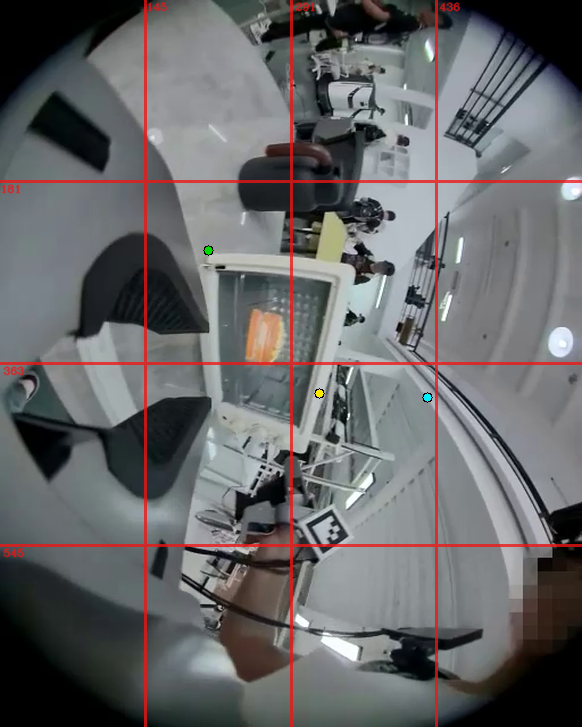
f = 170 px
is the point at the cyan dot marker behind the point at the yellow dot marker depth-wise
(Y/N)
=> Y
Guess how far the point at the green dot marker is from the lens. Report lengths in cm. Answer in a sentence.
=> The point at the green dot marker appears at a camera distance of 28.6 cm.
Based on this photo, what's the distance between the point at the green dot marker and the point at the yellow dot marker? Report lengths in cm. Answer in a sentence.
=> In the real scene, the point at the green dot marker and the point at the yellow dot marker are separated by 35.7 cm, point to point.
